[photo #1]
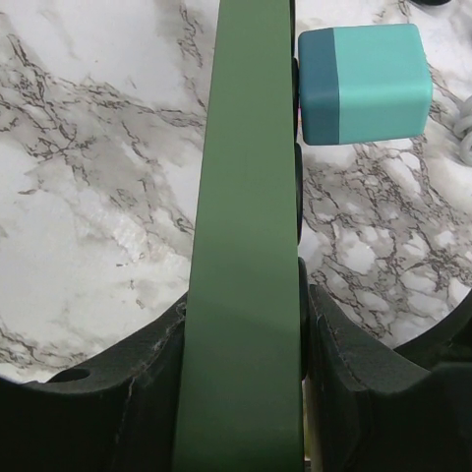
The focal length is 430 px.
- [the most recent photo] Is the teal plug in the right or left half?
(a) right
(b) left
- (a) right
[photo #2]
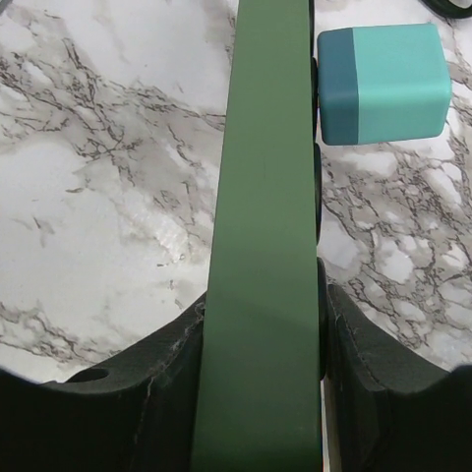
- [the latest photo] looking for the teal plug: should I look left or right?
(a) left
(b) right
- (b) right
